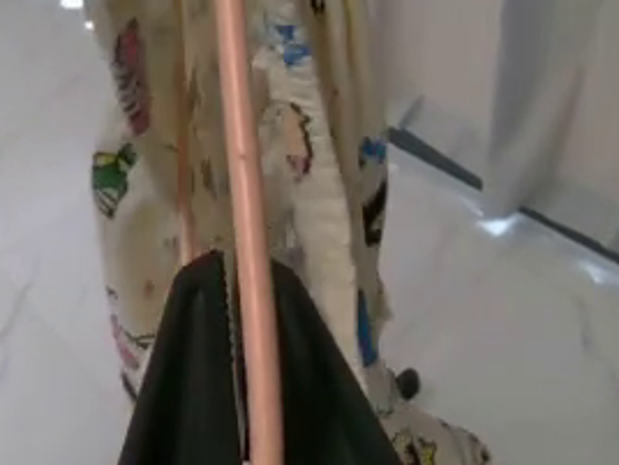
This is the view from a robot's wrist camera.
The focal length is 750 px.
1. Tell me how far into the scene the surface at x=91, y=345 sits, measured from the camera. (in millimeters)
That's 1485 millimeters.
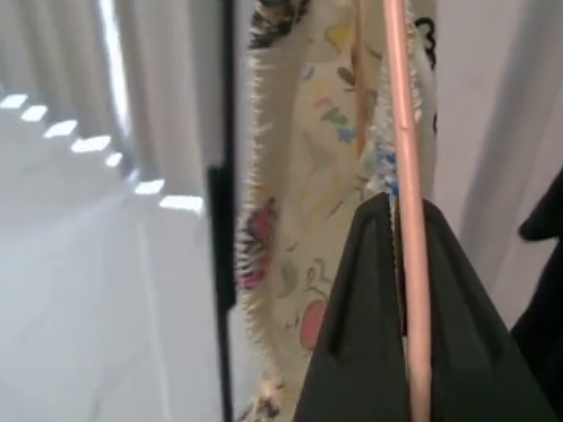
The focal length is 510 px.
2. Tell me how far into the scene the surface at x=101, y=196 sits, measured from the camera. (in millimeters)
That's 2012 millimeters.
